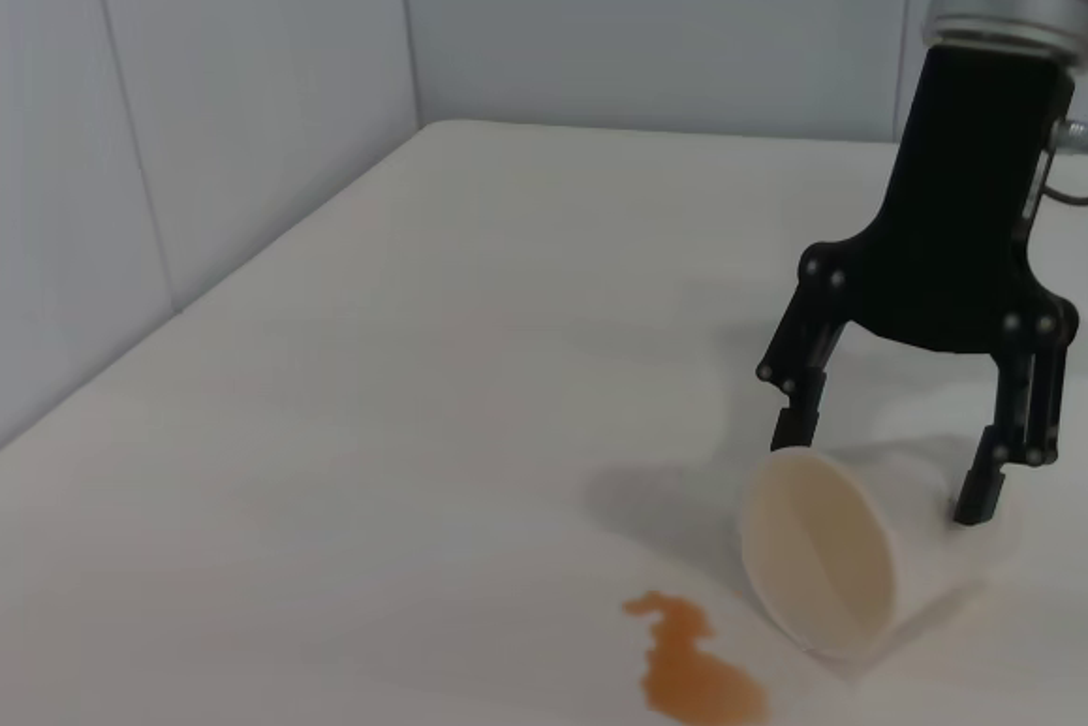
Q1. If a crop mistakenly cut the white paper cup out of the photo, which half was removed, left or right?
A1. right

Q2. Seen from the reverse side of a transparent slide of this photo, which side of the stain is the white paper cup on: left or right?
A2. left

